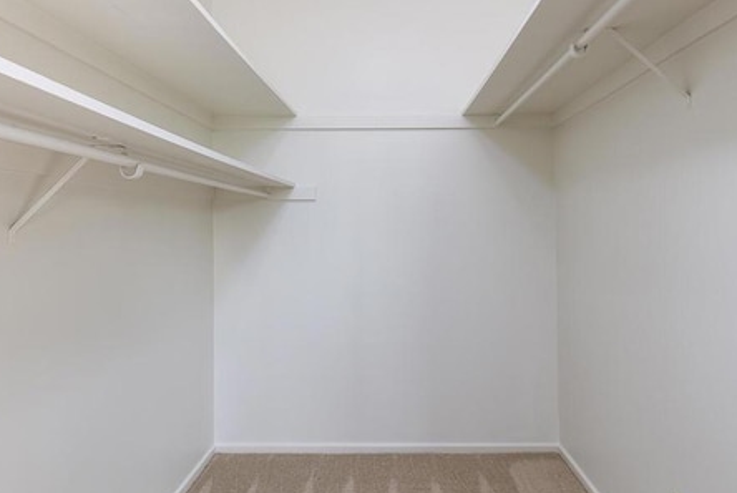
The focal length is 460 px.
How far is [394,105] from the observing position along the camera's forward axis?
8.45 ft

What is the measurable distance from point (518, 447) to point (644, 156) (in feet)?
5.81

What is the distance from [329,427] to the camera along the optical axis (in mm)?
2671

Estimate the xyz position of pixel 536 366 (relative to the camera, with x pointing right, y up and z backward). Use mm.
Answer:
(954, -669, -2624)

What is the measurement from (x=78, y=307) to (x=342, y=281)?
4.57ft

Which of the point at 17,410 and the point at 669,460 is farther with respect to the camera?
the point at 669,460

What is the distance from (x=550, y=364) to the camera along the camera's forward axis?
262cm

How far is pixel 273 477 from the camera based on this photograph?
242 centimetres

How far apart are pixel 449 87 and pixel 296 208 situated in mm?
1121

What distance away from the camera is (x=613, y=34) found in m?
1.42

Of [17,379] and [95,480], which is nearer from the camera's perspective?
[17,379]

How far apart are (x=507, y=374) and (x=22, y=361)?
2.23m

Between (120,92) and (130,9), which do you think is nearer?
(130,9)

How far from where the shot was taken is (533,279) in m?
2.60

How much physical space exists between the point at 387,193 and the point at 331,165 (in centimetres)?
36

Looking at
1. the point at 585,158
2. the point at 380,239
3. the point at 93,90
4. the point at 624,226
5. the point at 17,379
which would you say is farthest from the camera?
the point at 380,239

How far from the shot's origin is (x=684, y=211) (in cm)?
143

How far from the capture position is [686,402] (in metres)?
1.47

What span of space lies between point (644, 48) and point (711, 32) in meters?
0.28

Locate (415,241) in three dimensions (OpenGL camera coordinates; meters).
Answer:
(0.27, 0.04, -2.61)

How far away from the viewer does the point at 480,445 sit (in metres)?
2.65

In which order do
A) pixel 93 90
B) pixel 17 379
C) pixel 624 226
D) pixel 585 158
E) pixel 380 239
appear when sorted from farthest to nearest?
pixel 380 239, pixel 585 158, pixel 624 226, pixel 93 90, pixel 17 379

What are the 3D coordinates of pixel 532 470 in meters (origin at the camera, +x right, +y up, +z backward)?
(0.85, -1.15, -2.44)
